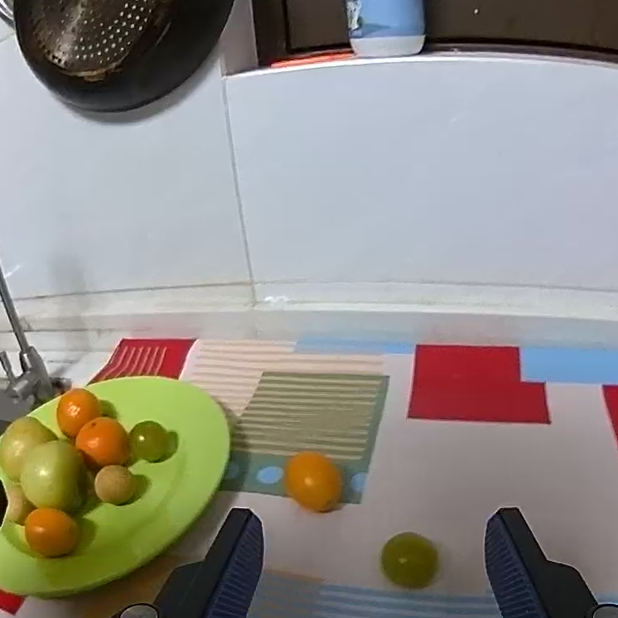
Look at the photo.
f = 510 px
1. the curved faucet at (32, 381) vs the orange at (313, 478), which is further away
The curved faucet.
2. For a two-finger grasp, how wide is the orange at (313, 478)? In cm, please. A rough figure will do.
About 4 cm.
